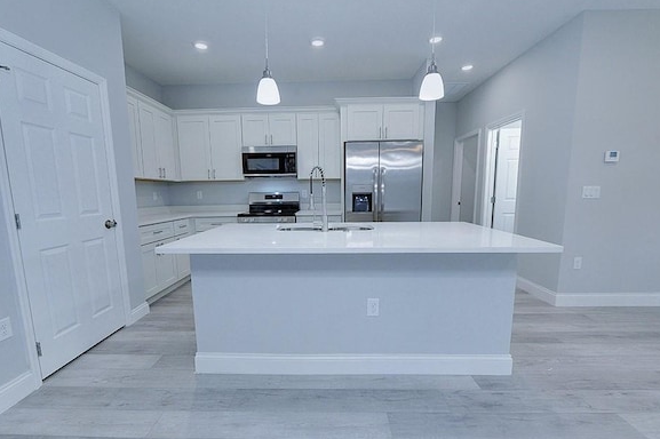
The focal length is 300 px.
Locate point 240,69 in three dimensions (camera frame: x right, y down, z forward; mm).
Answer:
(-1175, -1966, 3964)

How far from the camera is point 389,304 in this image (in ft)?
6.18

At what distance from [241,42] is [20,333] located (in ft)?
10.2

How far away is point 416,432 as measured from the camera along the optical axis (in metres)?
1.45

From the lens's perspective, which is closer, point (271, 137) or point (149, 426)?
point (149, 426)

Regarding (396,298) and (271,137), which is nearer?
(396,298)

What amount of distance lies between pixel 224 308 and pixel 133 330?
126 cm

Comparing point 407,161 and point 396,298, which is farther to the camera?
point 407,161

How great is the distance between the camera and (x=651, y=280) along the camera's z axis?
2979mm

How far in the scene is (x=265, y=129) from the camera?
14.2 ft

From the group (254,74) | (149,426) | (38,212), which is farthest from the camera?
(254,74)

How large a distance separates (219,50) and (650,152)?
4.48m

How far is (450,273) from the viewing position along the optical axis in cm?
186

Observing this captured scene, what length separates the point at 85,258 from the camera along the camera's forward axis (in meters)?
2.18

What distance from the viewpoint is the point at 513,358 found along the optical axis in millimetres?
2090

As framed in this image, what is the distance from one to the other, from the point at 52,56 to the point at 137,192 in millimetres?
2094

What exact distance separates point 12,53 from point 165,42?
1737mm

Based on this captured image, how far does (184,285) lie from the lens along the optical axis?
12.7 feet

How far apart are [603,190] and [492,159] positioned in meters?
1.69

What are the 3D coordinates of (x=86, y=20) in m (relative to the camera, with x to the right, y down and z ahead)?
(-1.84, -1.50, 2.28)

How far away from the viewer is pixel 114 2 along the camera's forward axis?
99.0 inches

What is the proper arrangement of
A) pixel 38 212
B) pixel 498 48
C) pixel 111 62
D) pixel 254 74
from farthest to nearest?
pixel 254 74 → pixel 498 48 → pixel 111 62 → pixel 38 212

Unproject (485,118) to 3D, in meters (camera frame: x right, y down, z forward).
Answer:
(2.30, -1.49, 4.49)
